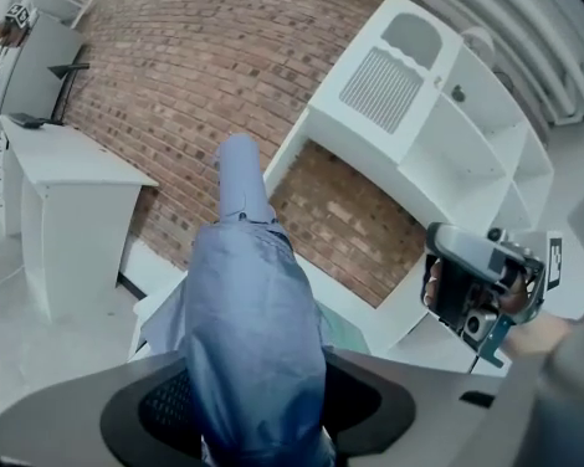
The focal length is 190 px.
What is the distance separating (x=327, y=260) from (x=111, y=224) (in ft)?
3.44

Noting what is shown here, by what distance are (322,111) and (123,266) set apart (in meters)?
1.31

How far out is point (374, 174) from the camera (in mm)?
679

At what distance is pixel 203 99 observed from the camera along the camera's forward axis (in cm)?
77.5

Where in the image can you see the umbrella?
(254,342)

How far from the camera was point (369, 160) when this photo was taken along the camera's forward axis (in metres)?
0.60

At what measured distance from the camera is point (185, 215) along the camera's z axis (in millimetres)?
877

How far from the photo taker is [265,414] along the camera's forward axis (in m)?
0.05

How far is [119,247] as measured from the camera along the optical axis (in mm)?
768

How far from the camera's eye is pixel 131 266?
893 mm

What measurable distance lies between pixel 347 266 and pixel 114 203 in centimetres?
111.2

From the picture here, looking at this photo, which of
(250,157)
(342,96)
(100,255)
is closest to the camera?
(250,157)

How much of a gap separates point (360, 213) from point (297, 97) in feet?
1.91

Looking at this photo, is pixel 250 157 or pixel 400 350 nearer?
pixel 250 157

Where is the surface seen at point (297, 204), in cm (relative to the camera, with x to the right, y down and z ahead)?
(2.6, -13.0, 84.4)

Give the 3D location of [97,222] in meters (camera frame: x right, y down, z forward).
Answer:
(-0.829, -0.077, 0.560)

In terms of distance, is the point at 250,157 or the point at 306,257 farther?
the point at 306,257

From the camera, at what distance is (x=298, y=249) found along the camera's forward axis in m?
0.88
